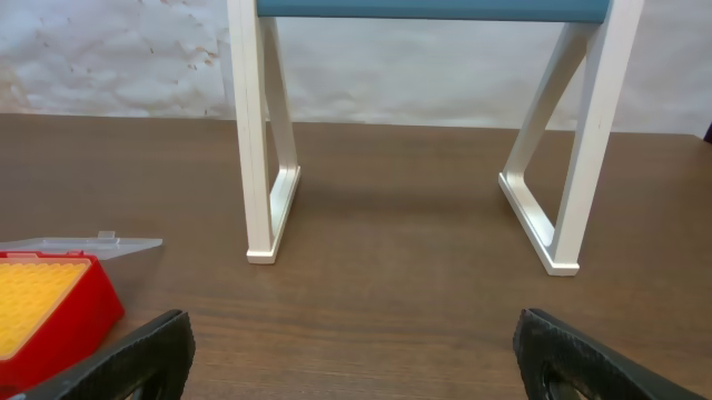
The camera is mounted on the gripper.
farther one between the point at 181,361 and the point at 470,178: the point at 470,178
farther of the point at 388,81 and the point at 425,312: the point at 388,81
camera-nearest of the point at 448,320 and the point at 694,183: the point at 448,320
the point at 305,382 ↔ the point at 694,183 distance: 55 centimetres
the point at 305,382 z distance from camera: 26 centimetres
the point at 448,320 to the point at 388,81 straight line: 41 centimetres
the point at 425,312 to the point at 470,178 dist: 24 centimetres
